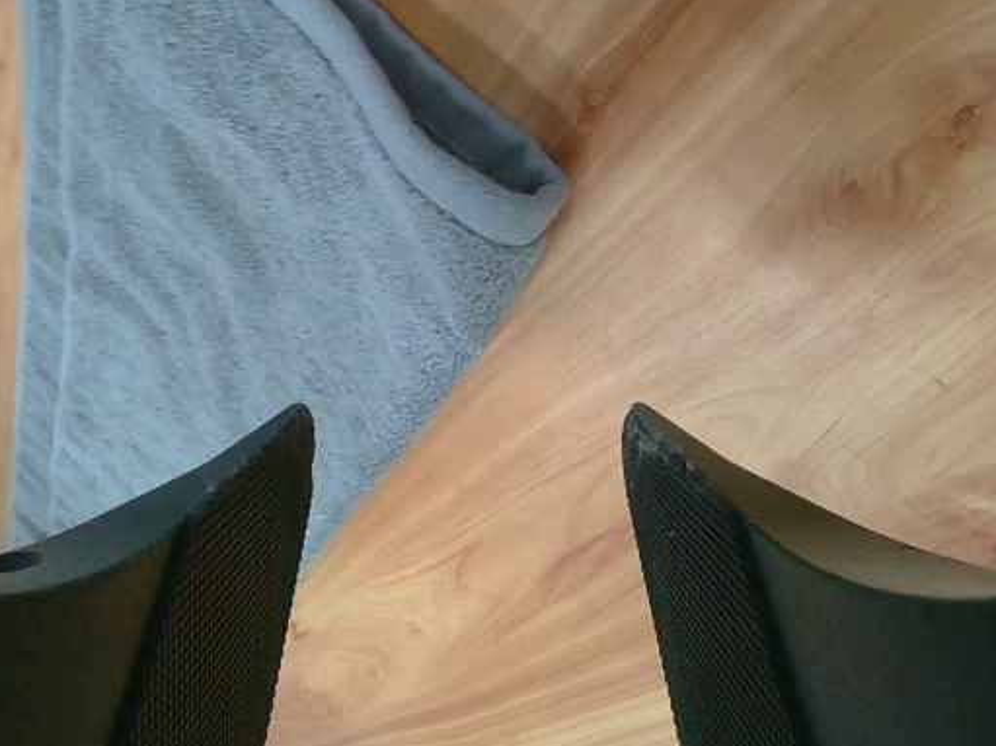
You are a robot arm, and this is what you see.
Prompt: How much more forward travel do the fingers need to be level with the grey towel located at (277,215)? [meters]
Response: Around 0.092m.

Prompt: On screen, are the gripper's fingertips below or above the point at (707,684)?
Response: Above.

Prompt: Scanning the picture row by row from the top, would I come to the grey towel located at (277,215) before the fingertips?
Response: Yes.

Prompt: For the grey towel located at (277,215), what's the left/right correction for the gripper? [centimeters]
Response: Left: 5.9cm.

